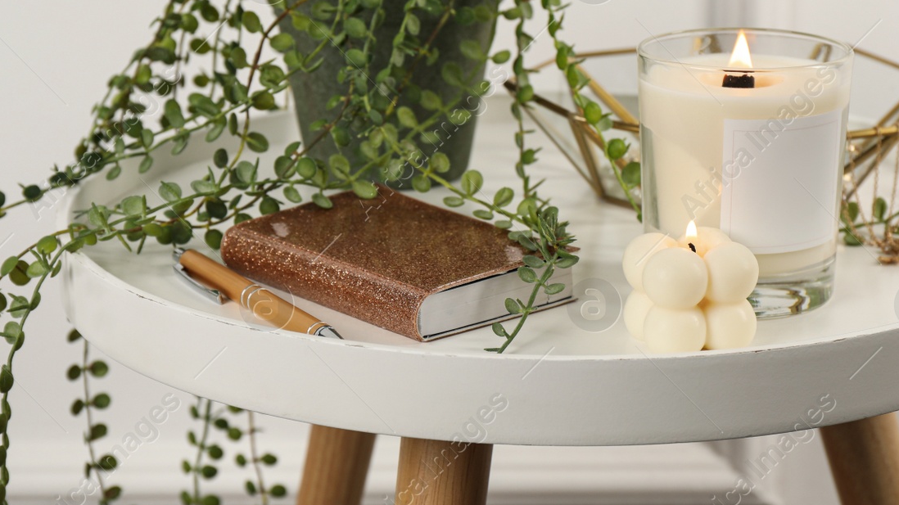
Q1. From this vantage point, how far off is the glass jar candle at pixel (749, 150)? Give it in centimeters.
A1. 63.7 cm

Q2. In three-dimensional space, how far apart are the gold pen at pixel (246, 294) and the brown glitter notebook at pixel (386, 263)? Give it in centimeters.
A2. 6.1 cm

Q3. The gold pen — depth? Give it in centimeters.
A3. 64.8 cm

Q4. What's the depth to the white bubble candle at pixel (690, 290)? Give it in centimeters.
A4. 59.3 cm

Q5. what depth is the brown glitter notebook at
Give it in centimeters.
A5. 64.1 cm

